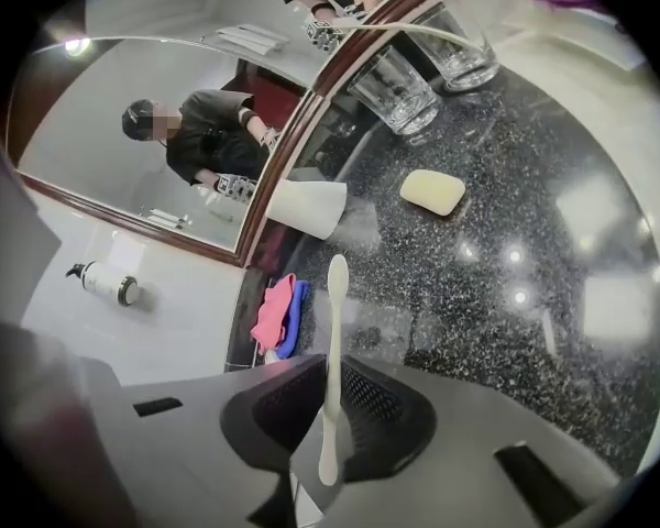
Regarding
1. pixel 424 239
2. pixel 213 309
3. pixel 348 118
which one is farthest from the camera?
pixel 213 309

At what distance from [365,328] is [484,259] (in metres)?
0.11

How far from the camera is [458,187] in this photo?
9.6 centimetres

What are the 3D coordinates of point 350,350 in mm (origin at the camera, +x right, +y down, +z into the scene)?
(20, 85, 151)

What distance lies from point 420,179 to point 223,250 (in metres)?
0.39

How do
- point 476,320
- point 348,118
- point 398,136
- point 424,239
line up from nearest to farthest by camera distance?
point 476,320 → point 424,239 → point 398,136 → point 348,118

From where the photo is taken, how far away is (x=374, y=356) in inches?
4.93

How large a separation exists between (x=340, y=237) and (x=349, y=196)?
0.07 m

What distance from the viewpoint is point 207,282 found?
12.86 inches

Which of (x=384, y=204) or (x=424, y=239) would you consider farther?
(x=384, y=204)

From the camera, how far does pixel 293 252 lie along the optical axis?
1.284 ft

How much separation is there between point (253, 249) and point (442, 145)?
0.38 metres

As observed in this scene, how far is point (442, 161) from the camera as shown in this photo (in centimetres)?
12.3

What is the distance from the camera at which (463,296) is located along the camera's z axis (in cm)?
8.5

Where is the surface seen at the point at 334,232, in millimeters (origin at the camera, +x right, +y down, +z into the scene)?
(8, -49, 254)

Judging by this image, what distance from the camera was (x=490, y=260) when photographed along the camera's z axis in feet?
0.25

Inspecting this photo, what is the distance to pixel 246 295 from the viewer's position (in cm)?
36.8

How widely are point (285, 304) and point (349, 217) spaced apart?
17.2 cm

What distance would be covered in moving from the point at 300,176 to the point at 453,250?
28.7 centimetres

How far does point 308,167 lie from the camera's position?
11.29 inches

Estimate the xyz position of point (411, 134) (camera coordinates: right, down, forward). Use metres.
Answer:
(0.102, -0.165, 0.166)

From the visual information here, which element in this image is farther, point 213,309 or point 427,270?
point 213,309

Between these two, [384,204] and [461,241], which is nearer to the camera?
[461,241]
